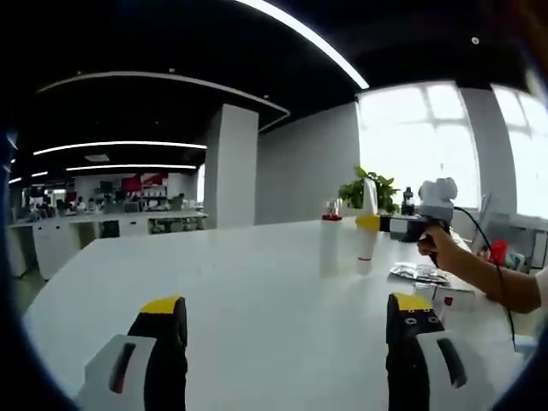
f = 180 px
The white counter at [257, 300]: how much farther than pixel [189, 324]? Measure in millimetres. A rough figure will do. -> 86
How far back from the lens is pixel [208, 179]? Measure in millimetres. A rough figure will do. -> 2869
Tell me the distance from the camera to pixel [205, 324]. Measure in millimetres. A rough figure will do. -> 195
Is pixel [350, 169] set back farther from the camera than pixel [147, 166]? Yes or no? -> No
